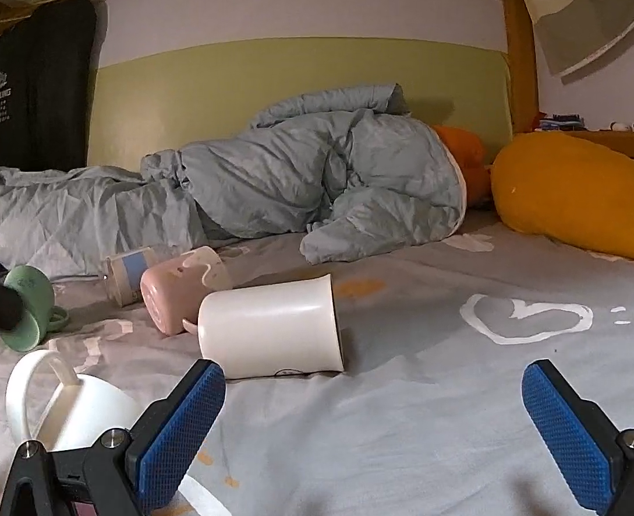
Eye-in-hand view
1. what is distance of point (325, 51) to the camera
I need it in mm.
971 mm, roughly.
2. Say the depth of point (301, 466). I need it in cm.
Close to 18.5 cm.
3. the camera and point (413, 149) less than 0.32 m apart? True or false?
False.
